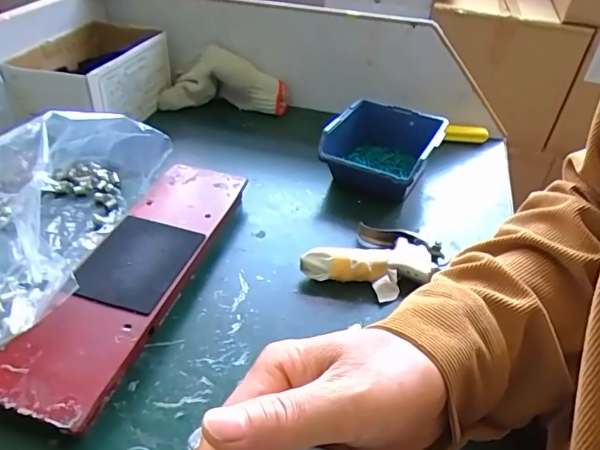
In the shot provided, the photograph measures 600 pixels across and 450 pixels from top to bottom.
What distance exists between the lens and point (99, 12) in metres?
0.666

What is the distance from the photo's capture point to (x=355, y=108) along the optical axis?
57.6 cm

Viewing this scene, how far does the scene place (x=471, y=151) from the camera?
639 millimetres

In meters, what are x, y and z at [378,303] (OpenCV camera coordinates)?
(0.067, 0.066, 0.417)

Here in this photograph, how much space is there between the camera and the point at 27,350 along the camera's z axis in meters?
0.330

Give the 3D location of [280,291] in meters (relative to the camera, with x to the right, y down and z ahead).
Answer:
(-0.017, 0.057, 0.425)

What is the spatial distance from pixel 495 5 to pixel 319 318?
4.218ft

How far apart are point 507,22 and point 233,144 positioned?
3.445 feet

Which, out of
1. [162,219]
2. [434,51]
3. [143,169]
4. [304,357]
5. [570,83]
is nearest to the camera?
[304,357]

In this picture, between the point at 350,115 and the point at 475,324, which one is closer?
the point at 475,324

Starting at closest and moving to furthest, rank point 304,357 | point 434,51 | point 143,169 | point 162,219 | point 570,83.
1. point 304,357
2. point 162,219
3. point 143,169
4. point 434,51
5. point 570,83

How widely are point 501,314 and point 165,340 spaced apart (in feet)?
0.795

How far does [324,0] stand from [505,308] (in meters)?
1.348

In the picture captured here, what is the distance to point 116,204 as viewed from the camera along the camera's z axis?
494mm

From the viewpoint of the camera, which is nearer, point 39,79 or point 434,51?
point 39,79

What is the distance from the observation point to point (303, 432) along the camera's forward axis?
7.74 inches

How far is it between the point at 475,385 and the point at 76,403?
9.22 inches

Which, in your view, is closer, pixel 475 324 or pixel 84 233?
pixel 475 324

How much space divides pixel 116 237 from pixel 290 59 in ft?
1.672

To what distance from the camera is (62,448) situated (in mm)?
308

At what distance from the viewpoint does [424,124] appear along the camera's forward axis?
1.900 feet

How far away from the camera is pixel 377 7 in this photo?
146.2cm

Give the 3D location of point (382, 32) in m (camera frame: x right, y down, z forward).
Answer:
(0.104, -0.241, 0.617)
